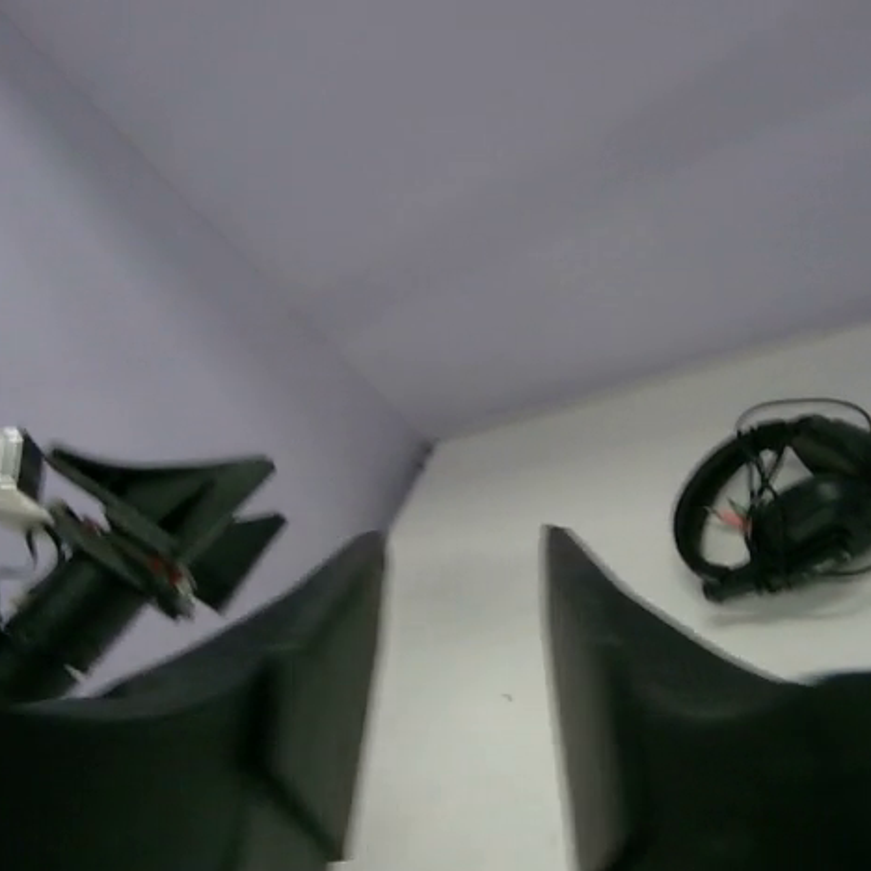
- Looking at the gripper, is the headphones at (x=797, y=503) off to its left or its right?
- I'm going with right.
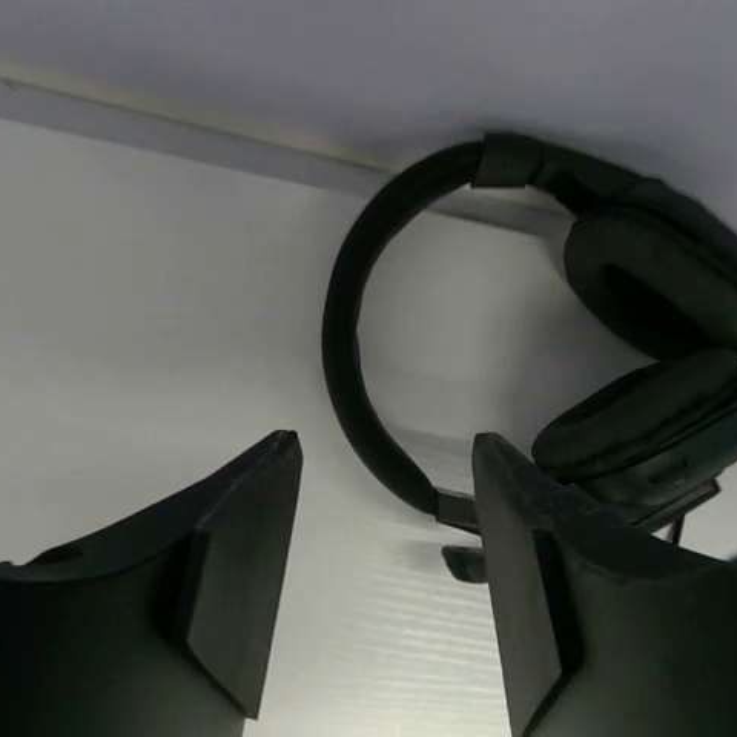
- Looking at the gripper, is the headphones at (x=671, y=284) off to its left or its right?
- I'm going with right.
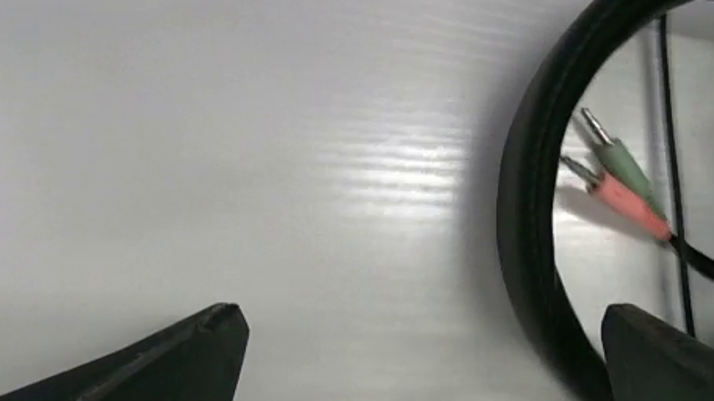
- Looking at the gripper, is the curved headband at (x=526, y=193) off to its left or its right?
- I'm going with right.
